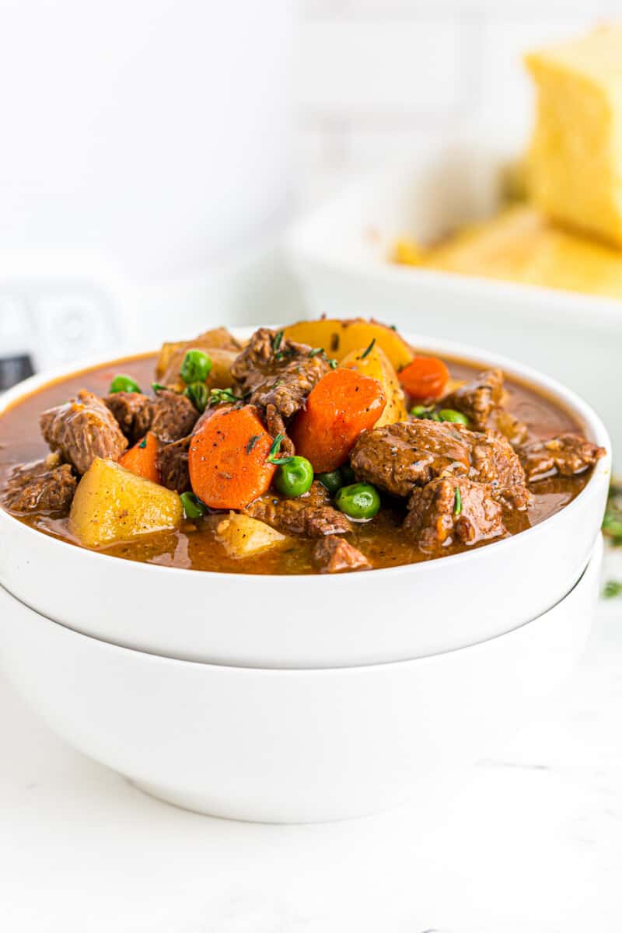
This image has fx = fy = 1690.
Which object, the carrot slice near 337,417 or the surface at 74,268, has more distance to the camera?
surface at 74,268
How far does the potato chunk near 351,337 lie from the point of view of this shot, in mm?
459
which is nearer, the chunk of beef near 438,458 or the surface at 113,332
chunk of beef near 438,458
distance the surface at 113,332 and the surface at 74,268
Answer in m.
0.027
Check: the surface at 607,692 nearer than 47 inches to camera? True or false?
True.
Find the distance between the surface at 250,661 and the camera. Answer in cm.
37.2
